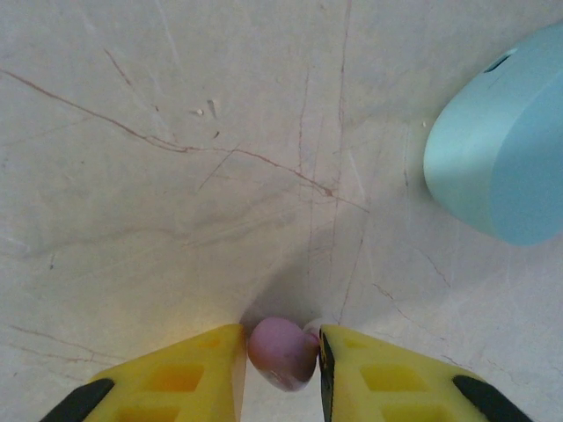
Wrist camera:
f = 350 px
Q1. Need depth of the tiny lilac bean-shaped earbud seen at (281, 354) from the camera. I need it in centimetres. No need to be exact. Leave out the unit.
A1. 8

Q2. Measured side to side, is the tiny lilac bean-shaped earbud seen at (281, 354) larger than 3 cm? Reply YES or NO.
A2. NO

